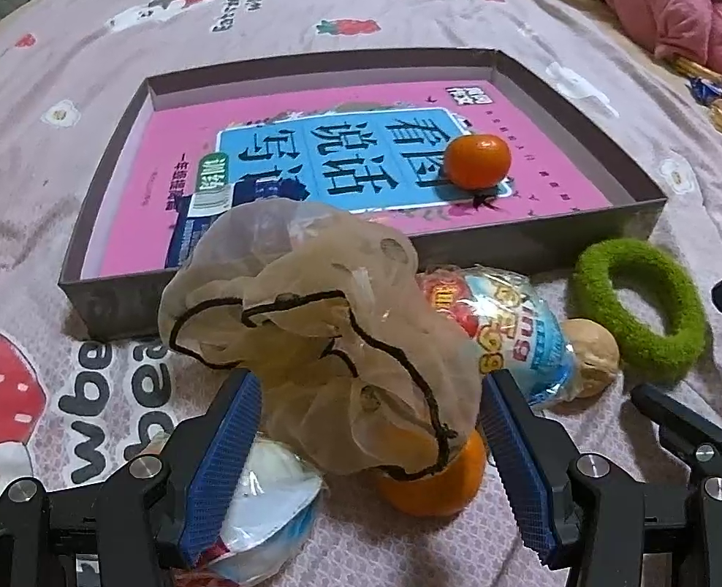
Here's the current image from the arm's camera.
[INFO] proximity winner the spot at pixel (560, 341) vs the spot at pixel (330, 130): the spot at pixel (560, 341)
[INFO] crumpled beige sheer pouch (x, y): (324, 337)
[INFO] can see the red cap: no
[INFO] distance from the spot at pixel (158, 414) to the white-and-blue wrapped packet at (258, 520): 7.4cm
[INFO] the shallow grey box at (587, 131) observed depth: 26.2cm
